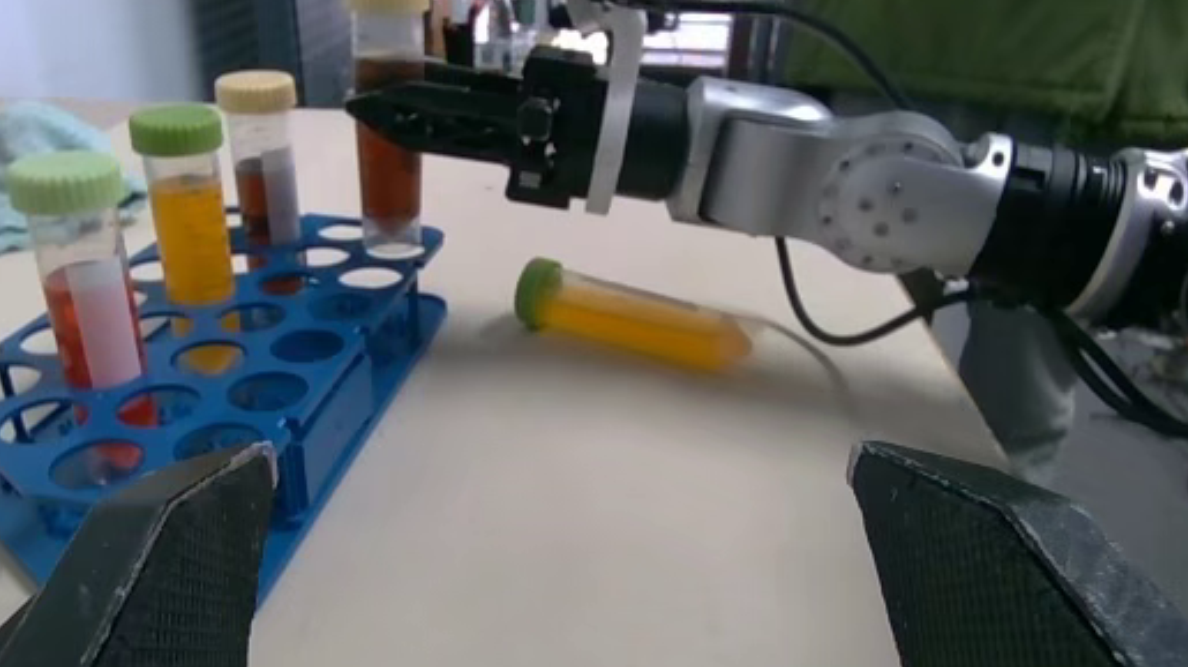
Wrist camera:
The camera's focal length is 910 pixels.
Would someone who claims the light green cap at (169, 128) lies right of the image centre be mistaken?
=> yes
Which vertical rule-of-thirds line is the light green cap at (169, 128) nearer to: right or left?
=> left
